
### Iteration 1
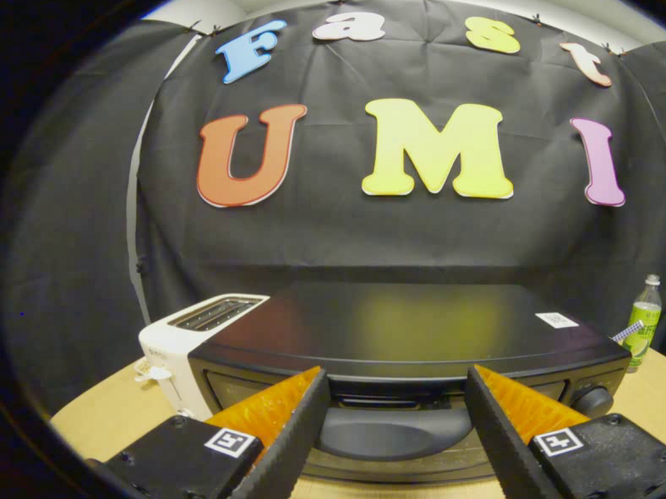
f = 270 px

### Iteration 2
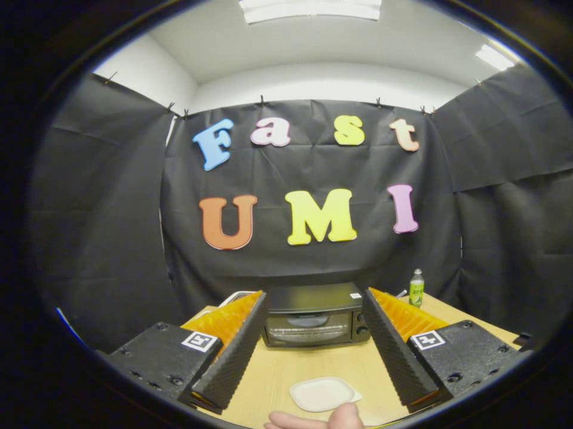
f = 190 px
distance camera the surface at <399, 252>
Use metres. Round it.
0.87m

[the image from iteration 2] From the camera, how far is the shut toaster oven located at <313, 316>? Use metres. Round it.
0.44m

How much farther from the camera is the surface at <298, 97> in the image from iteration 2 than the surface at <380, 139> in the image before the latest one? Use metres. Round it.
0.61m

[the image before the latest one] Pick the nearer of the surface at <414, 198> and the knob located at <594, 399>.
The knob located at <594, 399>

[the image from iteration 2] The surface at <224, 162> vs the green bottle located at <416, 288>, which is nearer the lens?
The green bottle located at <416, 288>

